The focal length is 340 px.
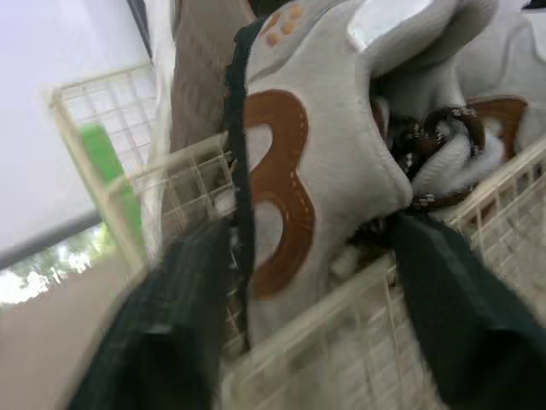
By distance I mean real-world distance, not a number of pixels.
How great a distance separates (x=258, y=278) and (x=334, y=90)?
0.057 metres

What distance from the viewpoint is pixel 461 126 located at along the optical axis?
114 mm

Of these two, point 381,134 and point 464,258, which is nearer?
point 464,258

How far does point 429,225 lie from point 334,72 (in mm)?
46

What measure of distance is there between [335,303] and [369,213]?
30 mm

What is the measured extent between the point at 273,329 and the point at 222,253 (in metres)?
0.027

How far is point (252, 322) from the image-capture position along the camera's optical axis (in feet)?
0.337

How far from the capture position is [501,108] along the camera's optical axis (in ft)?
0.426

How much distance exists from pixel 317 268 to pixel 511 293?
0.148ft

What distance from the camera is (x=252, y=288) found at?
10.3 cm

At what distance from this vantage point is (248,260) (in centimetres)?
10.3

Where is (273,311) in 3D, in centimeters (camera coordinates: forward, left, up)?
(10.0, 0.1, -3.2)

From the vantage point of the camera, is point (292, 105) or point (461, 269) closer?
point (461, 269)

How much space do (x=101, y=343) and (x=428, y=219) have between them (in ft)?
0.262

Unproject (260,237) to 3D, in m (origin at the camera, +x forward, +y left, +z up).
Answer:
(0.099, 0.004, -0.010)

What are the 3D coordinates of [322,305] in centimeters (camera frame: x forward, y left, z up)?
(9.8, -1.4, -2.9)

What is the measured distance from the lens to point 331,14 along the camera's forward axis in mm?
90

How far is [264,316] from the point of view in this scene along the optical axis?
0.101 meters

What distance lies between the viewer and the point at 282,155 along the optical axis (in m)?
0.095

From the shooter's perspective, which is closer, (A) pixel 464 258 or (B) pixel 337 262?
(A) pixel 464 258

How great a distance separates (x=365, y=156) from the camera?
8.0cm
